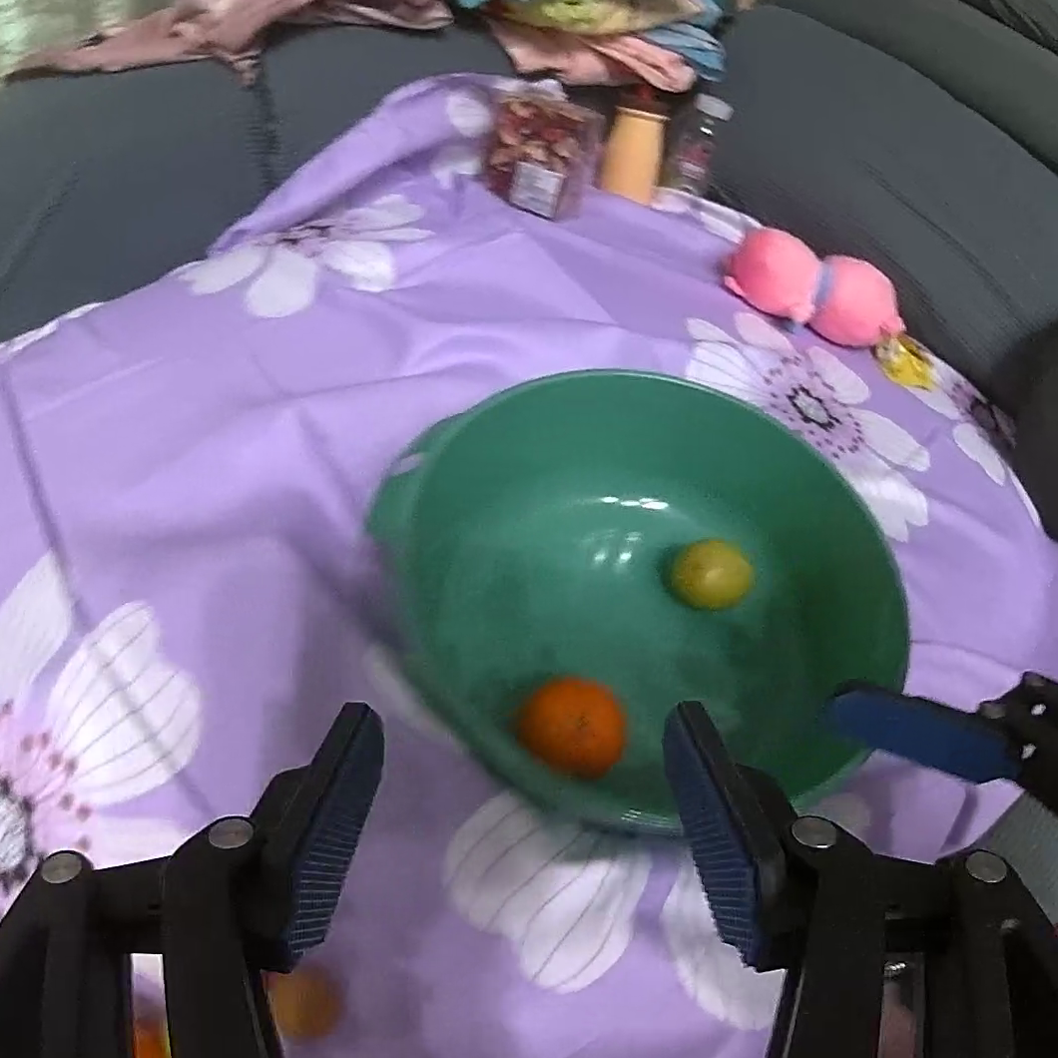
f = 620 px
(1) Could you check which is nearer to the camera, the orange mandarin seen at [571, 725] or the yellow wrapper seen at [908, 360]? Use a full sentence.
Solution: The nearer to the camera, of the orange mandarin seen at [571, 725] and the yellow wrapper seen at [908, 360], is the orange mandarin.
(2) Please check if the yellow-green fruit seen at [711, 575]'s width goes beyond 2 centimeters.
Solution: Yes.
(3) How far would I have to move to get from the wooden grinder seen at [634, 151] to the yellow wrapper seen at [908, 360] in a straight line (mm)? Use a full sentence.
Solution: Measured in 3D, the distance from the wooden grinder seen at [634, 151] to the yellow wrapper seen at [908, 360] is 381 millimeters.
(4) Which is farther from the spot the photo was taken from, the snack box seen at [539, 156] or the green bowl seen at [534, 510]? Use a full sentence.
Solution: Seen from the camera, of the snack box seen at [539, 156] and the green bowl seen at [534, 510] the further one is the snack box.
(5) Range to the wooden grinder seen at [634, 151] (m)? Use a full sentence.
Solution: The distance from the camera to the wooden grinder seen at [634, 151] is 0.586 meters.
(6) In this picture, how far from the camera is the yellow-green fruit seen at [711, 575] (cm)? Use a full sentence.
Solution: The range from the camera to the yellow-green fruit seen at [711, 575] is 27.6 centimeters.
